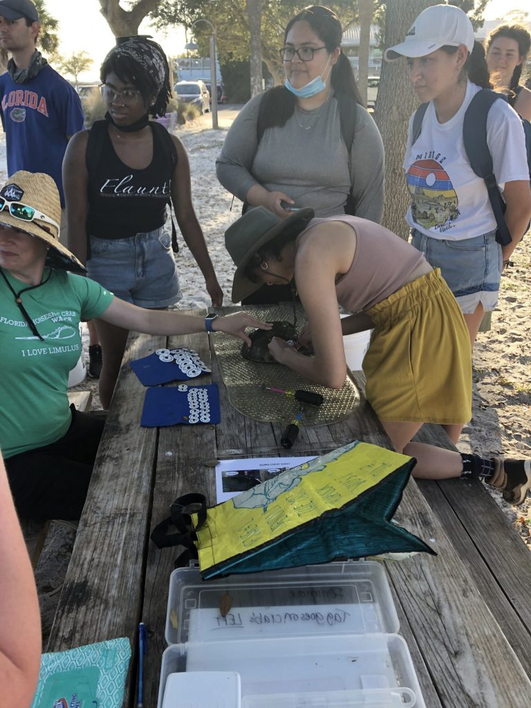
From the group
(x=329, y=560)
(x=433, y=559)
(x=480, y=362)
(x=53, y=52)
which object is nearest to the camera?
(x=329, y=560)

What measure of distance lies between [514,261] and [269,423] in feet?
18.1

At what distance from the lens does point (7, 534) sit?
67cm

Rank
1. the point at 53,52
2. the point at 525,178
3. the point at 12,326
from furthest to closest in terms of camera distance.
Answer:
1. the point at 53,52
2. the point at 525,178
3. the point at 12,326

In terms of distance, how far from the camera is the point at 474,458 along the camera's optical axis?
86.0 inches

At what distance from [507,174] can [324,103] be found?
0.90 m

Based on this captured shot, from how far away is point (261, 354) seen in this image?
220 cm

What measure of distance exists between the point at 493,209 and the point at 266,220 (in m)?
1.09

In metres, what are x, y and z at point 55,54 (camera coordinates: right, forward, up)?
(-6.95, 18.36, 9.91)

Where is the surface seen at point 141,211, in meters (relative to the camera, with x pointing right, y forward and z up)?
(-0.59, 2.63, 0.68)

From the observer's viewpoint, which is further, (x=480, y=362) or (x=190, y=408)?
(x=480, y=362)

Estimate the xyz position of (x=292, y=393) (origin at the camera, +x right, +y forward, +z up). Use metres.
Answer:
(0.09, 1.96, -0.14)

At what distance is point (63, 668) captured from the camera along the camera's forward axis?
986mm

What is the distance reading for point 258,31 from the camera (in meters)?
14.3

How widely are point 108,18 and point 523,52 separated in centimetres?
766

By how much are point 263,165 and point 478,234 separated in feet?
3.45

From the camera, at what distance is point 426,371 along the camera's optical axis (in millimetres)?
2021

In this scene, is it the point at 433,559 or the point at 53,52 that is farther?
the point at 53,52

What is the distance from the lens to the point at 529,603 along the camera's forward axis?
5.14 feet

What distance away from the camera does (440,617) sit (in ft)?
3.63

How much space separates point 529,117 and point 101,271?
3053mm

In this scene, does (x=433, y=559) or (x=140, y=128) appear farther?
(x=140, y=128)

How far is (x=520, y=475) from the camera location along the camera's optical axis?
2.22 meters
